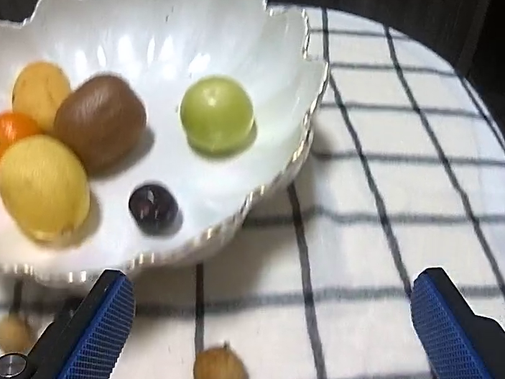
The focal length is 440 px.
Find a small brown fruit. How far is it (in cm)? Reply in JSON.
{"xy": [219, 372], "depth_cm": 18.7}
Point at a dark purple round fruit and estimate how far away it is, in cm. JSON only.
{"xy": [151, 203], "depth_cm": 24.2}
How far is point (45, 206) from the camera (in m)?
0.219
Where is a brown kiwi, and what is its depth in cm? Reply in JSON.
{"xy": [99, 119], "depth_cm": 26.0}
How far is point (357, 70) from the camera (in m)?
0.374
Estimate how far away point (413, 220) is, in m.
0.271
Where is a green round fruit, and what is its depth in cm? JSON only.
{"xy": [215, 106], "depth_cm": 27.3}
